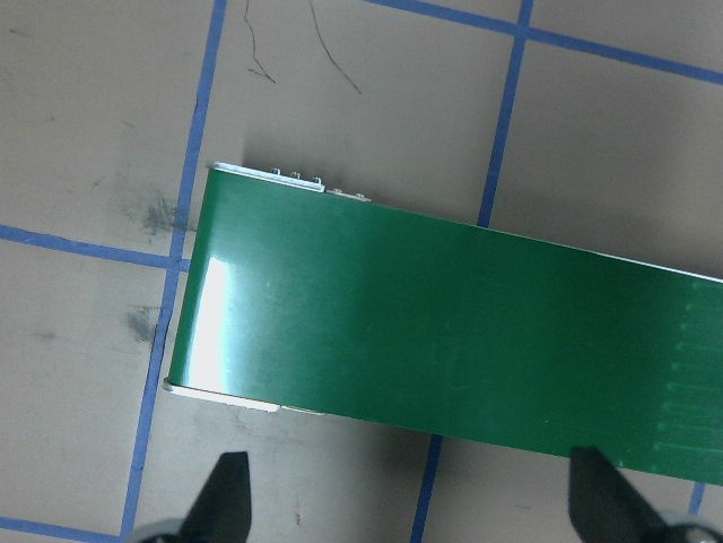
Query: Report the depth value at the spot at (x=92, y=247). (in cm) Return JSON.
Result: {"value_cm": 41.9}
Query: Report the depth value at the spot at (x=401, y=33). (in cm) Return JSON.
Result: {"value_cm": 42.3}
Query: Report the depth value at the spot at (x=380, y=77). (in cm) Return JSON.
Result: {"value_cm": 42.4}
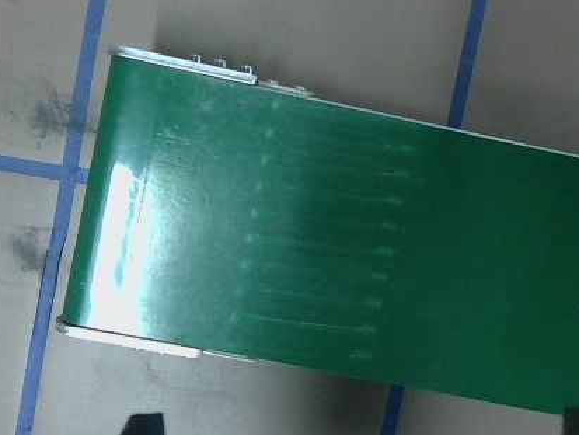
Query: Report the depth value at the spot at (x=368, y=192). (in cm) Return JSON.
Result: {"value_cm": 36.3}
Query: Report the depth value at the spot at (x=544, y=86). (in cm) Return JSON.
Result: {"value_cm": 42.6}
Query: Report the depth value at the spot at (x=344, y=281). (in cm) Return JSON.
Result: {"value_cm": 36.8}
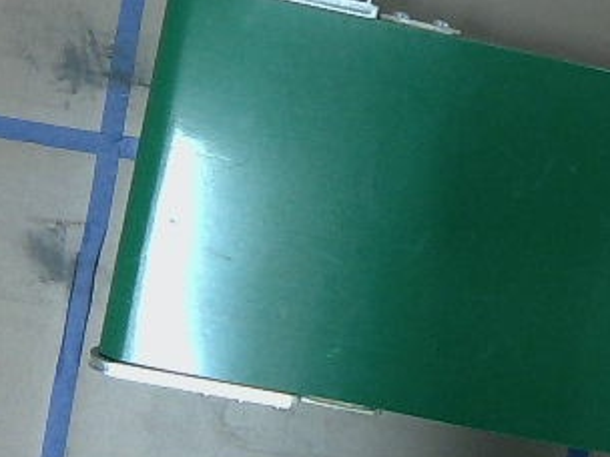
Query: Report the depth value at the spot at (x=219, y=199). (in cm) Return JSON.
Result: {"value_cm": 36.8}
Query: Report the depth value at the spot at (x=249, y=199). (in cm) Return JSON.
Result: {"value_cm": 36.7}
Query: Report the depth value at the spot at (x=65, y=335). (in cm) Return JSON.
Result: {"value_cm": 45.4}
